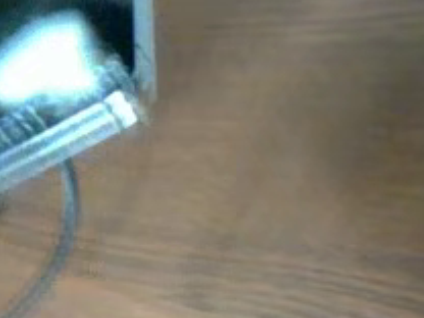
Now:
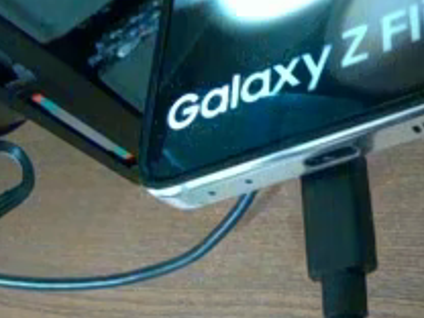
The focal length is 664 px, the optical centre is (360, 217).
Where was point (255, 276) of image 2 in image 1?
[265, 239]
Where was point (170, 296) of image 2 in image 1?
[185, 250]
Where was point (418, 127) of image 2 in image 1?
moved
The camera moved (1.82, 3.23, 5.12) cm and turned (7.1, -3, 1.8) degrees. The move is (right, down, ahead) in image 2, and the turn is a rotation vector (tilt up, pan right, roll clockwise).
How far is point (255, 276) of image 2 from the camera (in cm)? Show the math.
Same point in image 1: (265, 239)
Lens distortion: small
Corrected for the turn = (265, 239) rotated by (-7.1, 3, -1.8) degrees = (301, 324)
Shift in y = 324 - 276 = 48 px
Pixels from centre = 324 - 217 = 107 px
Depth = (focal length · move down - pixels from centre · move ahead) / shift = (664 · 3.23 - 107 · 5.12) / 48 = (2144.72 - 547.84) / 48 = 1596.88 / 48 = 33.3 cm
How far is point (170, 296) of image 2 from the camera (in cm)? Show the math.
Same point in image 1: (185, 250)
Lens distortion: small
Corrected for the turn = (185, 250) rotated by (-7.1, 3, -1.8) degrees = (222, 337)
Shift in x = 222 - 170 = 52 px
Pixels from centre = 222 - 360 = -138 px
Depth = (focal length · move right - pixels from centre · move ahead) / shift = (664 · 1.82 - (-138) · 5.12) / 52 = (1208.48 - (-706.56)) / 52 = 1915.04 / 52 = 36.8 cm
